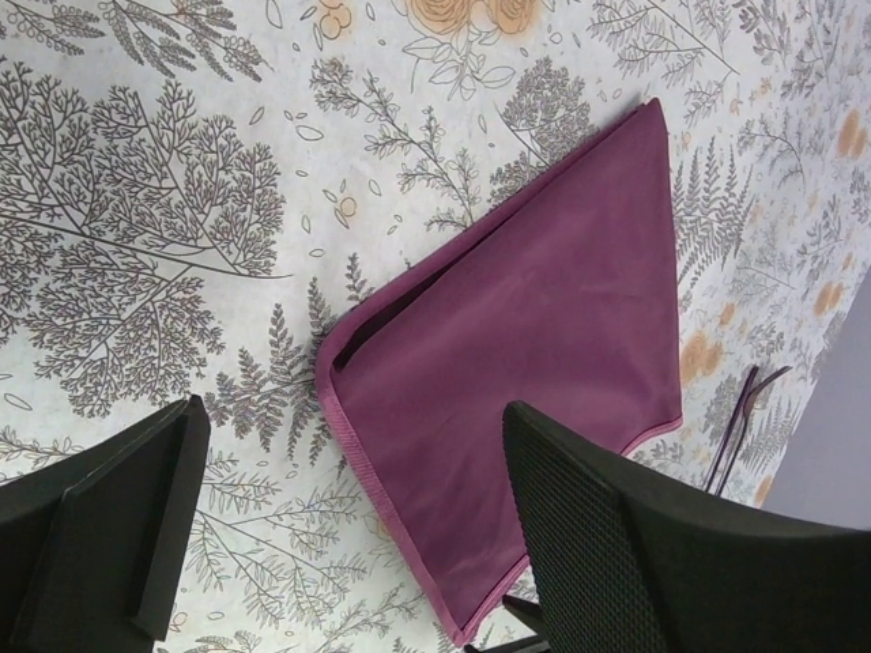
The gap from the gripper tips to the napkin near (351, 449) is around 0.102 m.
